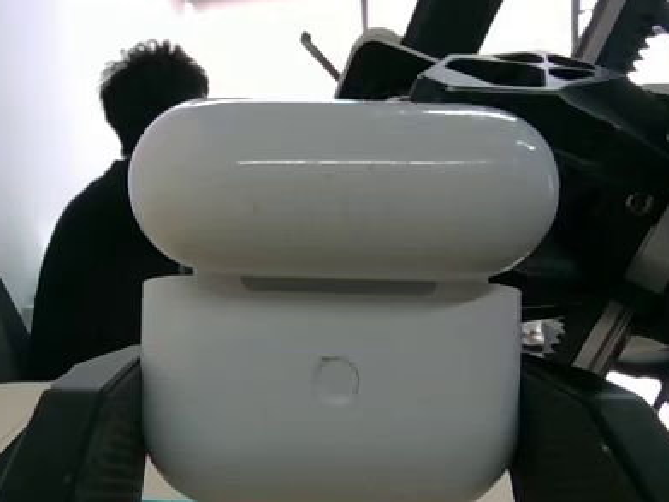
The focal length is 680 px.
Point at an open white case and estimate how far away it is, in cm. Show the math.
Location: (331, 396)
Edge pixels: (144, 305), (519, 309)
Span in the image = sqrt((519 - 144)^2 + (309 - 305)^2) = 375 px
Actual span: about 4.9 cm
Depth = focal length * actual span / span in the image = 680 * 4.9 / 375 = 8.9 cm
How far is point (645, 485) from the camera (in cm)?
6.3
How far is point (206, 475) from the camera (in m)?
0.087
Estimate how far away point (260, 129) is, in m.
0.078
